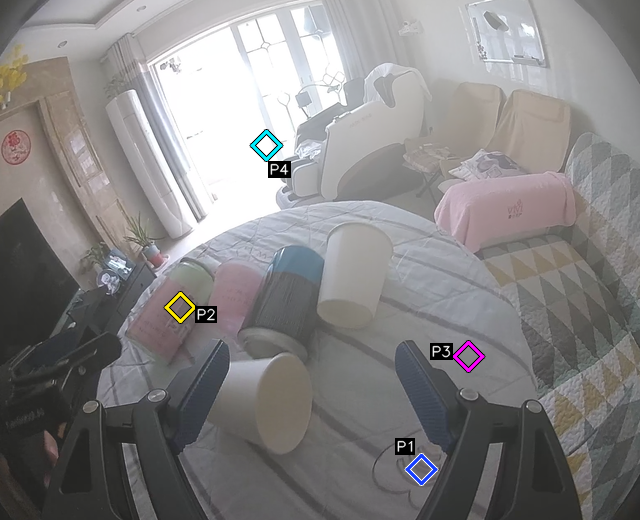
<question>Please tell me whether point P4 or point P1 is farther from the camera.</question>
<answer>point P4</answer>
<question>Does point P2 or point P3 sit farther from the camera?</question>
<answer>point P2</answer>
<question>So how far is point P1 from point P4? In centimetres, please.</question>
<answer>300.5 cm</answer>
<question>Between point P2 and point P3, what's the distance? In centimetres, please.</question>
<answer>30.3 cm</answer>
